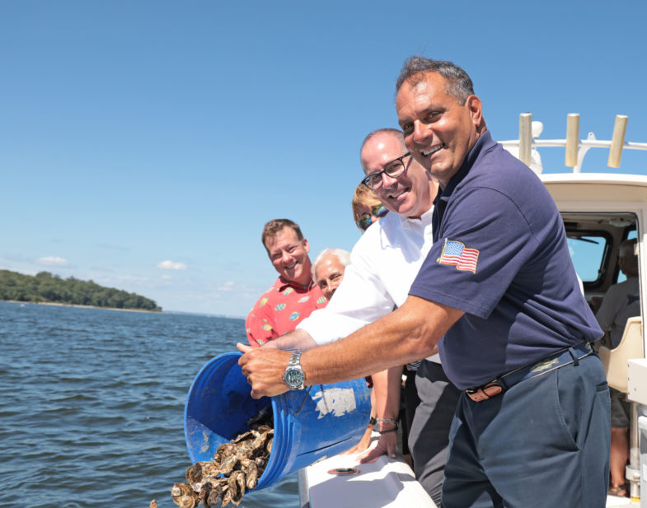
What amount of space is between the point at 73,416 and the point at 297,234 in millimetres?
8672

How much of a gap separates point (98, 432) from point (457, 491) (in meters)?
9.04

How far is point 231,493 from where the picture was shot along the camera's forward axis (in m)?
2.32

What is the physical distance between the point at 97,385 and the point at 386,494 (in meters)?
14.2

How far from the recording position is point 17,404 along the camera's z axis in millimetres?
12255

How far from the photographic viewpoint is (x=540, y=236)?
72.1 inches

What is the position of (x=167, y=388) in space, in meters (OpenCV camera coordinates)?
(-3.89, 3.37, 15.72)

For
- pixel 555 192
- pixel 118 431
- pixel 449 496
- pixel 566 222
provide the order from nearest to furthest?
pixel 449 496 → pixel 555 192 → pixel 566 222 → pixel 118 431

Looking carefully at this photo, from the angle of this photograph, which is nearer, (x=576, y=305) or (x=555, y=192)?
(x=576, y=305)

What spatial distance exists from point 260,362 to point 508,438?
84cm

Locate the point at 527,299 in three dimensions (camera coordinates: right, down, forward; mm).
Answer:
(638, 141, 1902)

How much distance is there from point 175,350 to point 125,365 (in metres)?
9.59

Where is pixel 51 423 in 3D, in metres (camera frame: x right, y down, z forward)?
(-4.57, 2.87, 10.69)

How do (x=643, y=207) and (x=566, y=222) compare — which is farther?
(x=566, y=222)

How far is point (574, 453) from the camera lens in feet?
6.16

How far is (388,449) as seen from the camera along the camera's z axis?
10.4ft

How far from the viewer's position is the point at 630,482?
15.2ft

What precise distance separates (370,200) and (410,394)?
46.8 inches

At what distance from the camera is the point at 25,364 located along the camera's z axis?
62.5ft

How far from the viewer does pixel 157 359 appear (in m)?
24.3

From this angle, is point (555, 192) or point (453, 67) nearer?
point (453, 67)

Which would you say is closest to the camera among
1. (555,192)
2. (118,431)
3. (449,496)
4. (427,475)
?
(449,496)

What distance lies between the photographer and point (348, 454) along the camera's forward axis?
3289 mm
